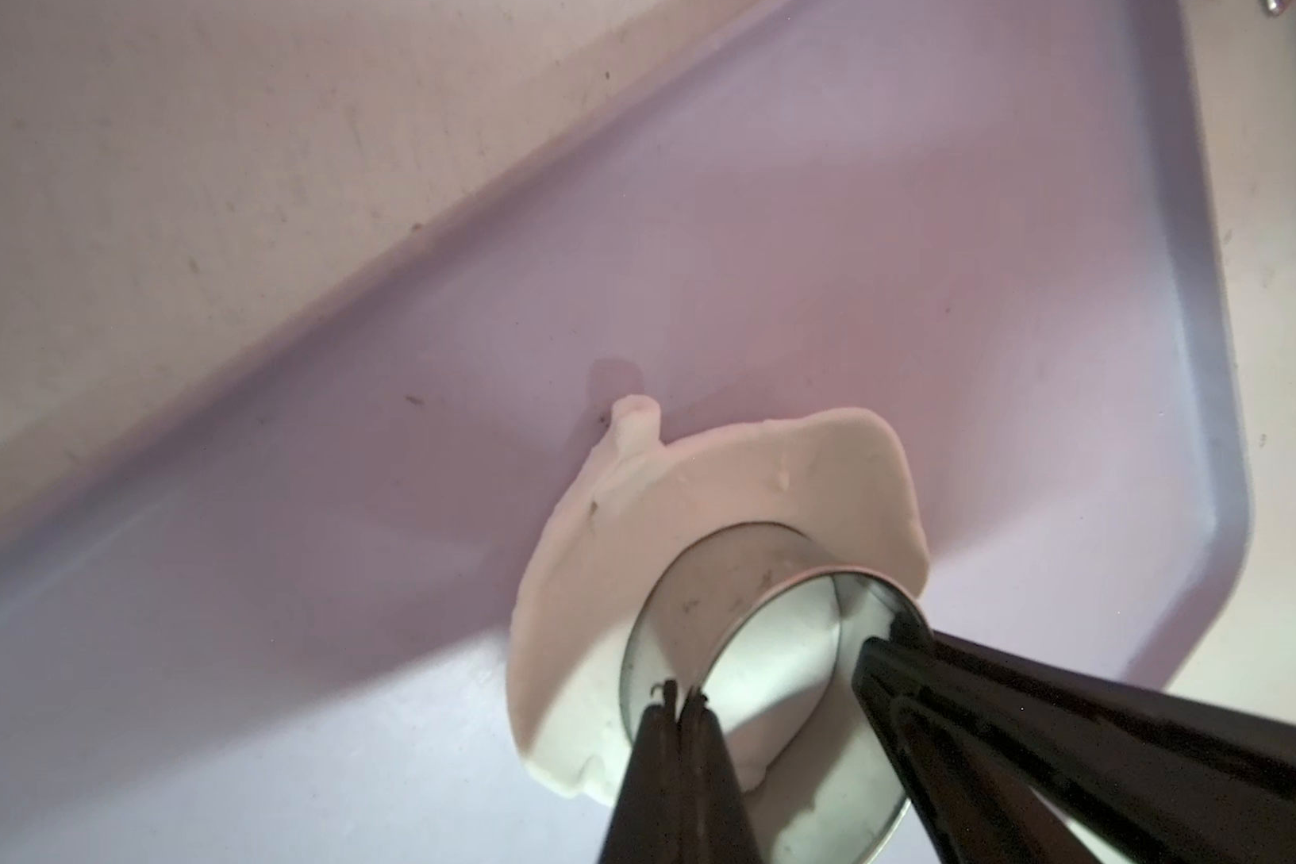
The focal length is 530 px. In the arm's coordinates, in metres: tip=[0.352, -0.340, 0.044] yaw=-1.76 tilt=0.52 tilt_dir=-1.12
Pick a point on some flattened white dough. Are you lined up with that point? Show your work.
Flattened white dough: pixel (732, 480)
Spot straight below the gripper: (637, 684)
Offset right in the picture ≈ 0.022 m
Offset up in the picture ≈ 0.038 m
Picture right, in the arm's axes = (cos(yaw), sin(yaw)) = (cos(-1.76), sin(-1.76)) = (-0.188, -0.982)
Picture up, in the arm's axes = (-sin(yaw), cos(yaw)) = (0.982, -0.188)
Move = offset right * picture right + offset up * picture up = 0.022 * (-0.188, -0.982) + 0.038 * (0.982, -0.188) = (0.033, -0.029) m
Target = tip + move = (0.352, -0.340) + (0.033, -0.029) = (0.385, -0.369) m
Distance to move = sqrt(0.033^2 + (-0.029)^2) = 0.044 m
Lined up (within 0.02 m)? 0.044 >= 0.02, so no
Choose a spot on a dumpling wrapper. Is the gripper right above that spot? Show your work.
Dumpling wrapper: pixel (766, 686)
Spot straight below the gripper: (637, 684)
Offset right in the picture ≈ 0.032 m
Offset up in the picture ≈ -0.010 m
Picture right, in the arm's axes = (cos(yaw), sin(yaw)) = (cos(-1.76), sin(-1.76)) = (-0.188, -0.982)
Picture up, in the arm's axes = (-sin(yaw), cos(yaw)) = (0.982, -0.188)
Move = offset right * picture right + offset up * picture up = 0.032 * (-0.188, -0.982) + (-0.010) * (0.982, -0.188) = (-0.016, -0.030) m
Target = tip + move = (0.352, -0.340) + (-0.016, -0.030) = (0.336, -0.370) m
Distance to move = sqrt((-0.016)^2 + (-0.030)^2) = 0.034 m
Lined up (within 0.02 m)? 0.034 >= 0.02, so no
